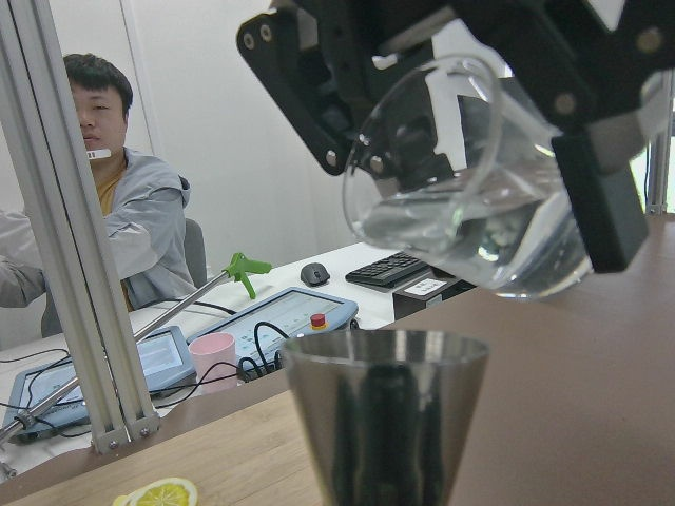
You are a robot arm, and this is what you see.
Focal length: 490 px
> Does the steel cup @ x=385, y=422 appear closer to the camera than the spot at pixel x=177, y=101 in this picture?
Yep
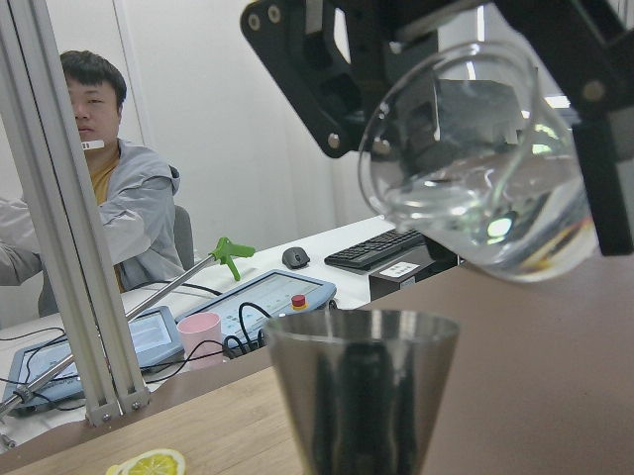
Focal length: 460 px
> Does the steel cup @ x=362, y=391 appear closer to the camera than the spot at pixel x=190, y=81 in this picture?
Yep
